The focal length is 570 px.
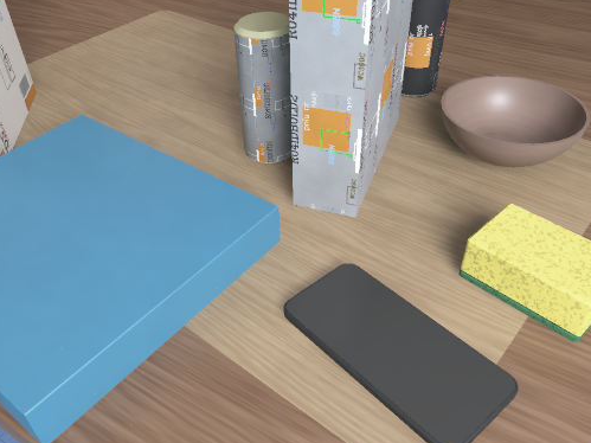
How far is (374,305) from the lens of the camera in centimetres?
41.0

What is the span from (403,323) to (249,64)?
25.7cm

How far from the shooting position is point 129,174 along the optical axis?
48.7cm

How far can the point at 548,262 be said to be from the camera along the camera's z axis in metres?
0.398

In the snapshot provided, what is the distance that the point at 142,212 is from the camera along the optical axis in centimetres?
44.7

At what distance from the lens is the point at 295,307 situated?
409 mm

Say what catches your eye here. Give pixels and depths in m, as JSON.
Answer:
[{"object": "can", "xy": [264, 85], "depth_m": 0.503}, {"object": "bowl", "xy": [513, 120], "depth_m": 0.598}, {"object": "box", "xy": [65, 264], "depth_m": 0.403}, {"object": "phone", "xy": [403, 357], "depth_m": 0.376}]

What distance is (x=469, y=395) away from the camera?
35.4cm

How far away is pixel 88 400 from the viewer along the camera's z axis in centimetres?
35.1

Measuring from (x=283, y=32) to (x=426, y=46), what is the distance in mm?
204

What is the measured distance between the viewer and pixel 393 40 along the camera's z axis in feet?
1.608

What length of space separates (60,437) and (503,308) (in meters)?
0.314

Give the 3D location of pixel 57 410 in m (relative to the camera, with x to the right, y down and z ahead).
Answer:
(-0.143, 0.113, 0.331)

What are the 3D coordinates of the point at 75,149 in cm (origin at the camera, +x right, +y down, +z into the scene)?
(-20.5, -6.7, 51.9)
